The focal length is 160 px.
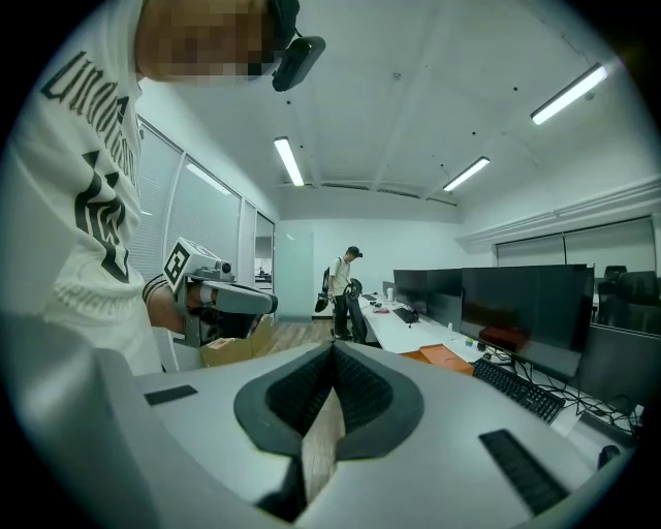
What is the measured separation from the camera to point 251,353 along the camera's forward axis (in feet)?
6.101

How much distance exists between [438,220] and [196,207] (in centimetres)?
506.0

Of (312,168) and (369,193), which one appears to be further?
(369,193)

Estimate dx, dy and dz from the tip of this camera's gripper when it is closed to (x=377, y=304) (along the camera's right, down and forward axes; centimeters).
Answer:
(56.2, 43.3, 172.4)

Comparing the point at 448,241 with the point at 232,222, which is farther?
the point at 448,241

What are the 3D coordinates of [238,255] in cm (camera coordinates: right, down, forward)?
(-141.1, -13.2, 213.9)

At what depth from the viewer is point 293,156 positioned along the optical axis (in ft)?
6.427

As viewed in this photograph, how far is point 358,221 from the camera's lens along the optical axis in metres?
3.737

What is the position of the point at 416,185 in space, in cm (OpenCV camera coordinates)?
(225.4, -210.4, 359.9)

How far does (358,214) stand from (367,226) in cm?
38.0

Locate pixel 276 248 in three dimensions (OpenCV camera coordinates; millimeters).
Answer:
(-1338, -385, 3618)

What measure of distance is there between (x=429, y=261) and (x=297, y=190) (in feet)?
12.668

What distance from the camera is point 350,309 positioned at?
114.8cm

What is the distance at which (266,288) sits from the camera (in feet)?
11.188

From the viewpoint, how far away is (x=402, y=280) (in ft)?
5.362

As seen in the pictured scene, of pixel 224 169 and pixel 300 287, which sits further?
pixel 300 287

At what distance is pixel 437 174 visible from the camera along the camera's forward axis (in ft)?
9.856

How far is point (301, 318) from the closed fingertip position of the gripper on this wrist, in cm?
369.8

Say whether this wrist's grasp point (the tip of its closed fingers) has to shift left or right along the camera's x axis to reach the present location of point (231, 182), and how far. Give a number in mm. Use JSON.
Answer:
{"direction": "left", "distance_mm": 1466}

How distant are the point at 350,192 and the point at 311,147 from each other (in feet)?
5.212

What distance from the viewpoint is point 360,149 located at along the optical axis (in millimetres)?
2675

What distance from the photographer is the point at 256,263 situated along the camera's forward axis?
10.822 ft

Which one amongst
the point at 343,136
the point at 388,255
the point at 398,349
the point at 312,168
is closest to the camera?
the point at 398,349

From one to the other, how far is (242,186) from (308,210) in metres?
1.836

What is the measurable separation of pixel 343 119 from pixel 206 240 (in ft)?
8.829

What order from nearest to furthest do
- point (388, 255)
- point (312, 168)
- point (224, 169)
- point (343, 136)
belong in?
point (224, 169) → point (343, 136) → point (312, 168) → point (388, 255)

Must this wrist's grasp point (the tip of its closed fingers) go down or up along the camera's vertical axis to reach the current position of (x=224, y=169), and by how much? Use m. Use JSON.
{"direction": "up", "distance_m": 1.369}
